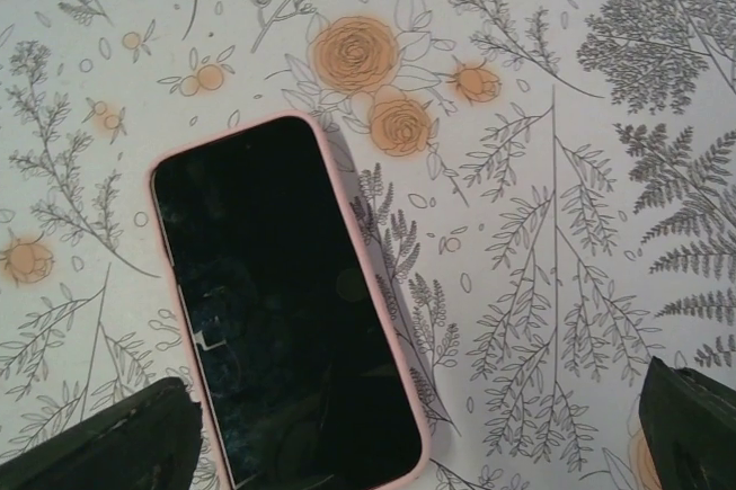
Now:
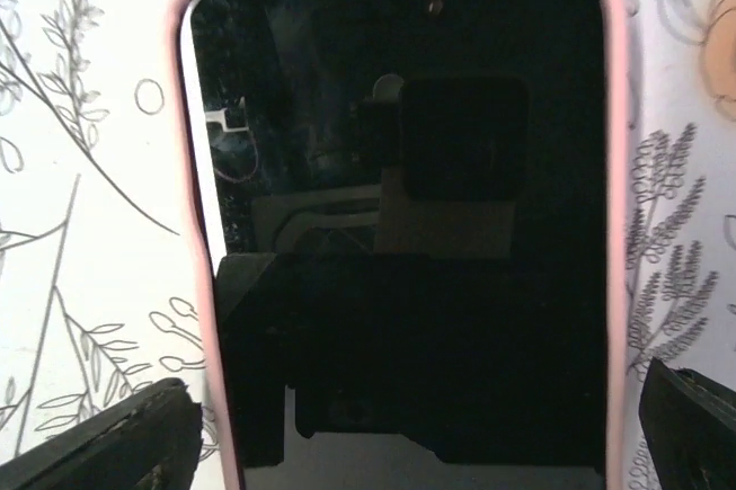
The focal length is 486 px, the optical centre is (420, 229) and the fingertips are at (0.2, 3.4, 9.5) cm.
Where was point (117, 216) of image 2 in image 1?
[129, 277]
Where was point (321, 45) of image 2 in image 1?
[208, 172]
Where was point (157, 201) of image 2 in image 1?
[148, 264]
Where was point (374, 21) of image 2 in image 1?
[227, 158]
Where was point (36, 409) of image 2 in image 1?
[90, 396]
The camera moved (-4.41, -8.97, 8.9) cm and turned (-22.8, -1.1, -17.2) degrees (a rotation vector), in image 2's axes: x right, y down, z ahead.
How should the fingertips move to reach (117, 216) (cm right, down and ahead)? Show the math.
Match in image 1: (129, 277)
Lens distortion: small
Corrected for the turn = (129, 277) rotated by (22.8, 1.1, 17.2) degrees = (148, -13)
Parallax in y = -13 − 216 = -229 px
Pixels from centre = -13 − 229 = -242 px
Depth = (focal length × move down − pixels from centre × move ahead) ÷ parallax = (486 × (-8.97) − (-242) × 8.9) ÷ (-229) = (-4359.42 − (-2153.8)) ÷ (-229) = -2205.62 ÷ (-229) = 9.6 cm
Right of the camera = (x − centre x) × depth ÷ focal length = (117 − 420) × 9.6 ÷ 486 = -6.0 cm
Down from the camera = (y − centre y) × depth ÷ focal length = (216 − 229) × 9.6 ÷ 486 = -0.3 cm
Offset = (right, down, depth) − fingertips = (-6.0, -0.3, 9.6) − (0.2, 3.4, 9.5) = (-6.2, -3.7, 0.1) cm
If I closed now, would that point be between the fingertips? no
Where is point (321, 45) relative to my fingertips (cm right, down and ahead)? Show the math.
Match in image 1: (208, 172)
Lens distortion: small
Corrected for the turn = (208, 172) rotated by (22.8, 1.1, 17.2) degrees = (247, -115)
Parallax in y = -115 − 45 = -160 px
Pixels from centre = -115 − 229 = -344 px
Depth = (focal length × move down − pixels from centre × move ahead) ÷ parallax = (486 × (-8.97) − (-344) × 8.9) ÷ (-160) = (-4359.42 − (-3061.6)) ÷ (-160) = -1297.82 ÷ (-160) = 8.1 cm
Right of the camera = (x − centre x) × depth ÷ focal length = (321 − 420) × 8.1 ÷ 486 = -1.6 cm
Down from the camera = (y − centre y) × depth ÷ focal length = (45 − 229) × 8.1 ÷ 486 = -3.1 cm
Offset = (right, down, depth) − fingertips = (-1.6, -3.1, 8.1) − (0.2, 3.4, 9.5) = (-1.8, -6.5, -1.4) cm
If I closed now, would that point be between the fingertips? no
